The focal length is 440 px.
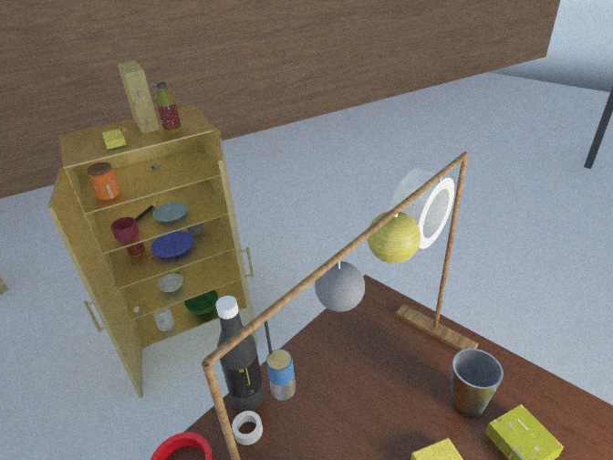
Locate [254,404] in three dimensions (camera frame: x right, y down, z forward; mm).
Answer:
(-87, 296, 740)

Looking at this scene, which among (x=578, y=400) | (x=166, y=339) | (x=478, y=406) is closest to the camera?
(x=478, y=406)

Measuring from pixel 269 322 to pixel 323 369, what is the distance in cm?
122.2

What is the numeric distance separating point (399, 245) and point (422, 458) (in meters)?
0.34

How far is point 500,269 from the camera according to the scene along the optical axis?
2.20 metres

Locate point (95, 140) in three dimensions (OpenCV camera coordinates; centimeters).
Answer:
(-74.7, -31.7, 154.1)

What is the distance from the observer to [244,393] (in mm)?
713

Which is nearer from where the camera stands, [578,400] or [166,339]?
[578,400]

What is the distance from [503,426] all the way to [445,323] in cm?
23.5

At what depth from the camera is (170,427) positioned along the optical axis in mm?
1613

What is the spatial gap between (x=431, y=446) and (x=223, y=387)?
1237 mm

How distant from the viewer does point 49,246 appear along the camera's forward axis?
2561 millimetres

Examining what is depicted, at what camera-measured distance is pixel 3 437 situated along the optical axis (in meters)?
1.61

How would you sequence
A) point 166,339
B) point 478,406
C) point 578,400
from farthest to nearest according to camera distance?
1. point 166,339
2. point 578,400
3. point 478,406

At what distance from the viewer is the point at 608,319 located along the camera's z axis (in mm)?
1909

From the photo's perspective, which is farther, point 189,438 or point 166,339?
point 166,339

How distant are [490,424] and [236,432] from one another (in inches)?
15.46

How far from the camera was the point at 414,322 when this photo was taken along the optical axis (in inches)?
34.16

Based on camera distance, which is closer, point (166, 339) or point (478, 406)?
point (478, 406)

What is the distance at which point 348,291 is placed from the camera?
18.51 inches

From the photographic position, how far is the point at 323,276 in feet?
1.58

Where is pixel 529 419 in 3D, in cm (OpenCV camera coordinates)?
(34.1, 29.0, 67.8)

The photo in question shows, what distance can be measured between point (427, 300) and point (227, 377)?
152.7 centimetres
